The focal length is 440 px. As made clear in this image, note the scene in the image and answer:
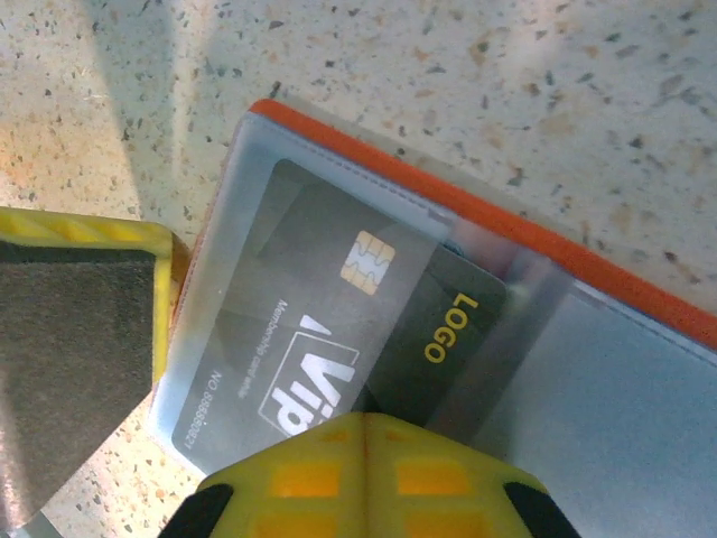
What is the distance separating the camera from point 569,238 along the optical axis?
0.267ft

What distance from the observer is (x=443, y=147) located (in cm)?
8.9

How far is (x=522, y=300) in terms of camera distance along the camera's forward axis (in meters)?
0.081

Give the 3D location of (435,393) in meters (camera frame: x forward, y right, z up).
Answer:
(0.091, 0.016, -0.025)

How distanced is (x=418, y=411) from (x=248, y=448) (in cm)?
5.3

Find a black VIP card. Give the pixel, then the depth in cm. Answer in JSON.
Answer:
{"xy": [304, 325], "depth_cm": 10.3}

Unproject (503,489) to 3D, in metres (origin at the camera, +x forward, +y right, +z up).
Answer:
(0.062, 0.020, -0.030)

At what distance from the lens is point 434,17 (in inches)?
3.39

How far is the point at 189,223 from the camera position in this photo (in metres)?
0.120

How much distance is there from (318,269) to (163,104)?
0.216 ft

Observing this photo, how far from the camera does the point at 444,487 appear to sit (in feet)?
0.223

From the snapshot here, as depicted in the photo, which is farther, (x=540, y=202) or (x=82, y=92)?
(x=82, y=92)

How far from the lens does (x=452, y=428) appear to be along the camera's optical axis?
9.0cm

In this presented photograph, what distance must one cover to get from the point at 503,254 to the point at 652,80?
3.8 centimetres

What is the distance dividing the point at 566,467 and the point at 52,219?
0.365ft

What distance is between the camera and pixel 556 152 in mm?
80

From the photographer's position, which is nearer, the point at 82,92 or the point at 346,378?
the point at 346,378

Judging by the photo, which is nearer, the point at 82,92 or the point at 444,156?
the point at 444,156
